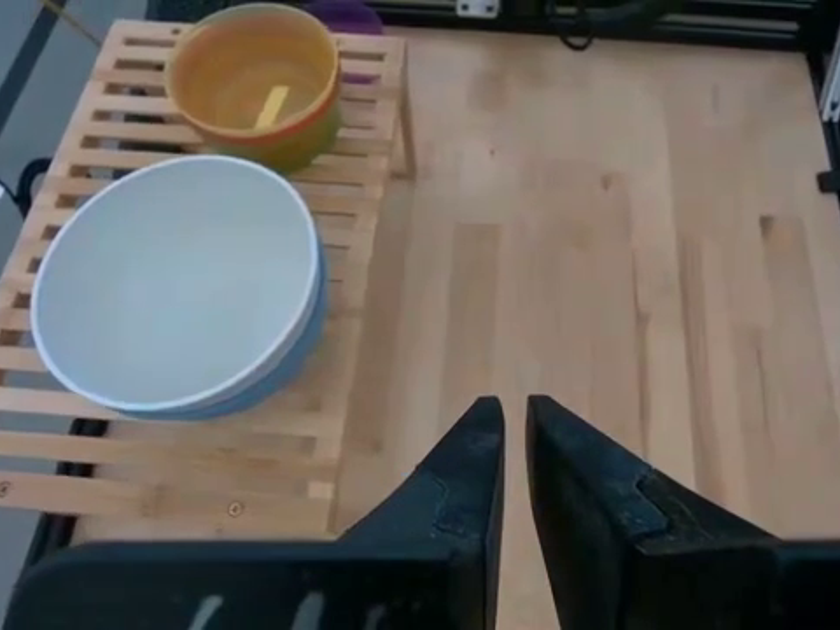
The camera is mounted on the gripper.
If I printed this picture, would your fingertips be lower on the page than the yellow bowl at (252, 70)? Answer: Yes.
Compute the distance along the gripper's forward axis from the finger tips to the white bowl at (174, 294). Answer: Around 225 mm forward.
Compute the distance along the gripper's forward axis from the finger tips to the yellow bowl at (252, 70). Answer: Around 383 mm forward.
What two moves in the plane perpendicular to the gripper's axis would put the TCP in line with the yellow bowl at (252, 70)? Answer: It's 177 mm left and 89 mm up.
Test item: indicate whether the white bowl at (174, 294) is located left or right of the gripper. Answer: left
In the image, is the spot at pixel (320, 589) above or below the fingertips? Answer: The spot at pixel (320, 589) appears below the fingertips in the image.
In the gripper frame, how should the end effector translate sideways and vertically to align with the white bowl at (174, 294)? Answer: It's 185 mm left and 45 mm down.
